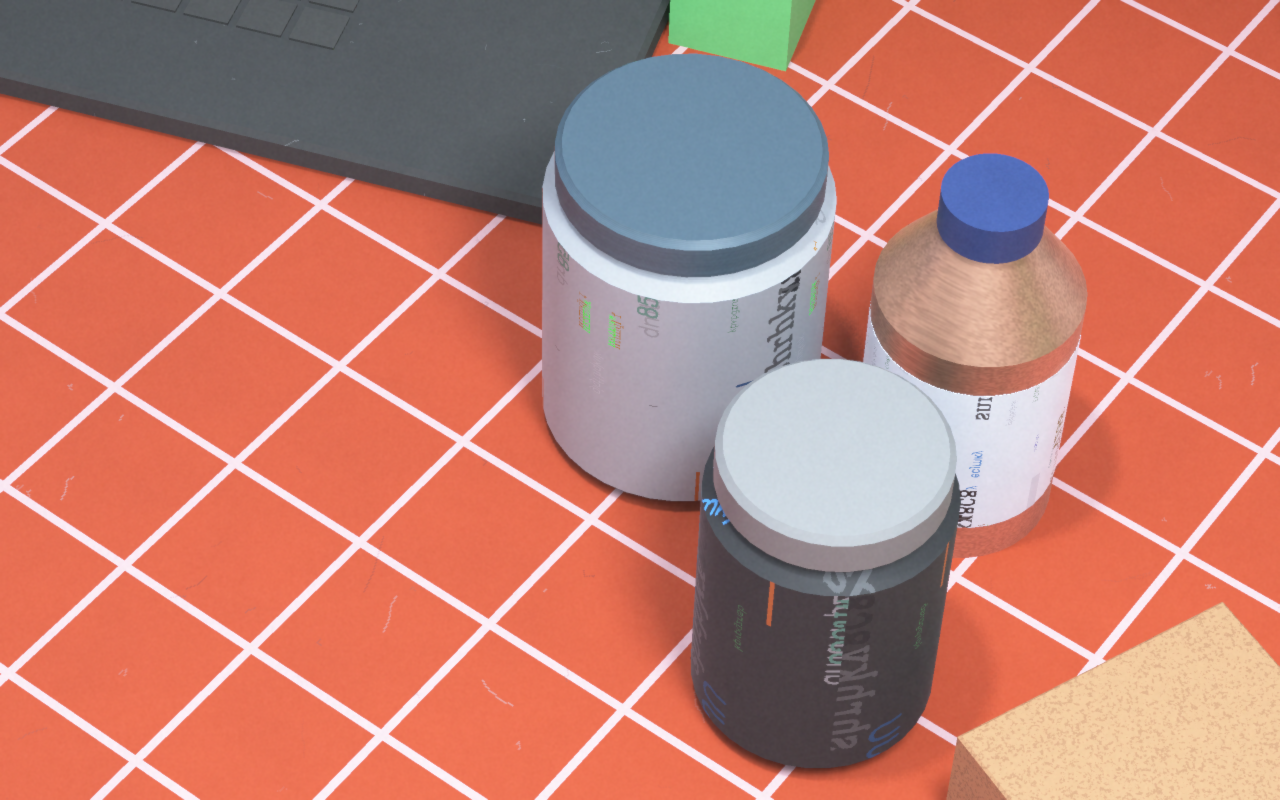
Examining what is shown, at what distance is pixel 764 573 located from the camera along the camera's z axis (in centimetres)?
87.7

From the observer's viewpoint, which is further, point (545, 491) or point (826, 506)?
point (545, 491)

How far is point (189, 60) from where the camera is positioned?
1.10 metres

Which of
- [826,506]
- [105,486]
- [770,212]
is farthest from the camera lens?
[105,486]

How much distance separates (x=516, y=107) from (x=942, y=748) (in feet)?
0.91

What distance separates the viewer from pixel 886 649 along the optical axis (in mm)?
898

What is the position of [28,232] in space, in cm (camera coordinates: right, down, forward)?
(-19.8, -5.4, 106.9)

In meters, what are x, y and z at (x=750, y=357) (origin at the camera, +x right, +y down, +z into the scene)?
(0.032, -0.012, 0.952)

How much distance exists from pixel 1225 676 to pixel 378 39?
1.234 feet

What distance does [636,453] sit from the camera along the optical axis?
3.224 feet

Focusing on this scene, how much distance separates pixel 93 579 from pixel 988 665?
0.27m

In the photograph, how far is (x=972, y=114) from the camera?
3.655 feet

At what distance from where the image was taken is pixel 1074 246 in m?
1.08

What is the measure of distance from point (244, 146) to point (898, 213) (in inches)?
8.52

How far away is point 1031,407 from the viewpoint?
94.5 cm

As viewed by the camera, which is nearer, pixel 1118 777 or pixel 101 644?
pixel 1118 777

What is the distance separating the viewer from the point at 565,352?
97.3cm
